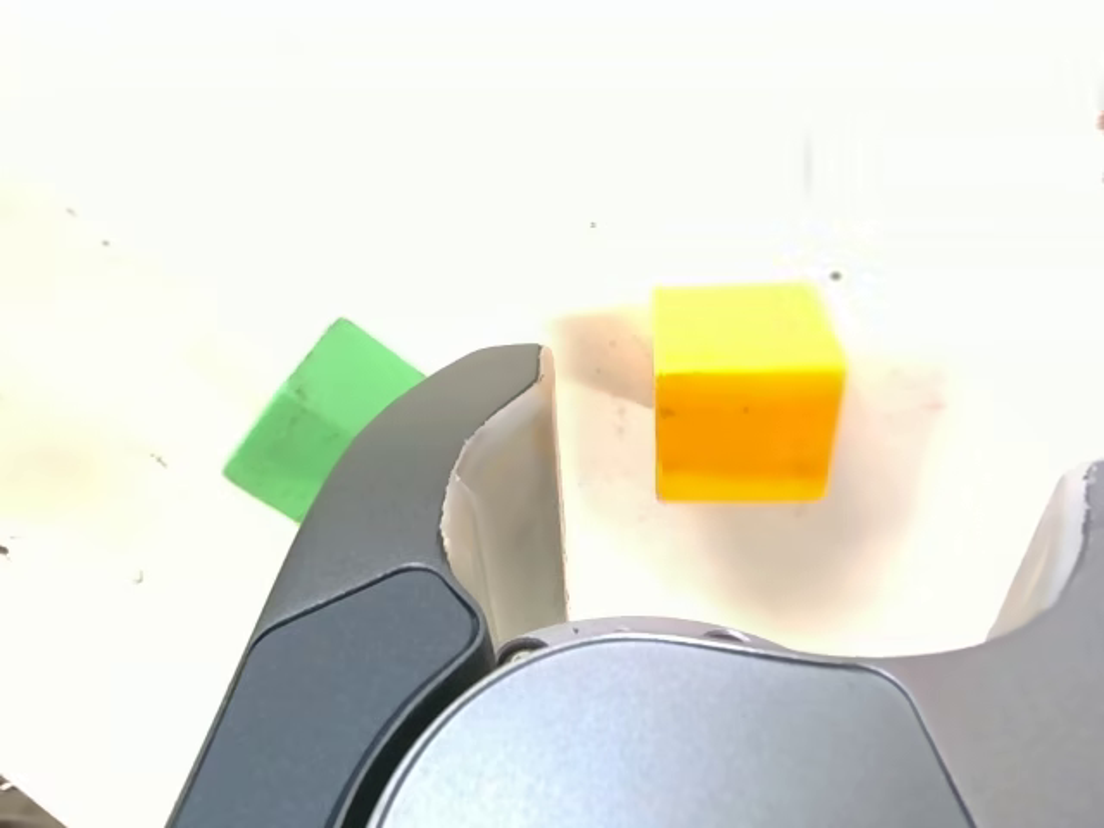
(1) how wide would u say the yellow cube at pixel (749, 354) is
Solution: Approximately 0.040 meters.
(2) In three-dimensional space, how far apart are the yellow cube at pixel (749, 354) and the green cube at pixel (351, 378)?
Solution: Approximately 0.102 meters.
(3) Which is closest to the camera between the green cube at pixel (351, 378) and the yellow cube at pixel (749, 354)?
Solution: The yellow cube.
